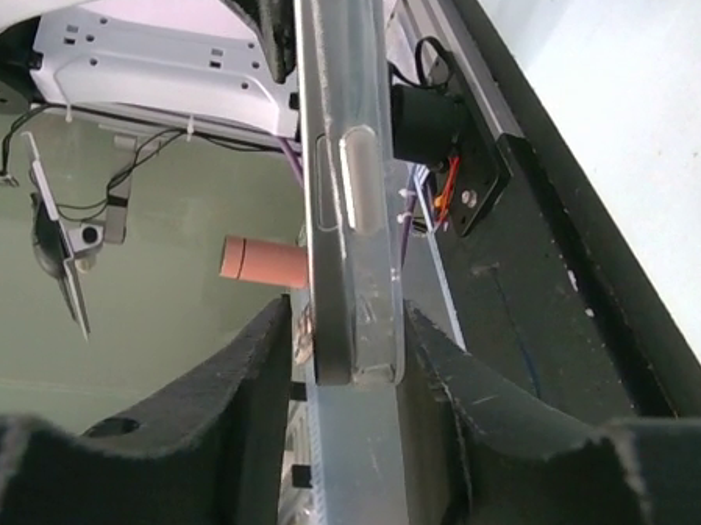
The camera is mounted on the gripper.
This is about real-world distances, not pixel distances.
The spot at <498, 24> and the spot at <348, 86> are 440 millimeters apart.
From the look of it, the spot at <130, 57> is 431 millimeters from the camera.
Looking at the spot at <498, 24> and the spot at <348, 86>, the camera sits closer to the spot at <348, 86>.
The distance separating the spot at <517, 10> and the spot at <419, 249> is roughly 224 millimeters.
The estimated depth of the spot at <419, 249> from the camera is 577 millimeters.
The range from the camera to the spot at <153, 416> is 79 millimeters.
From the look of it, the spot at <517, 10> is 481 millimeters from the camera.
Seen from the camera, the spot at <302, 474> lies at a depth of 791 millimeters.
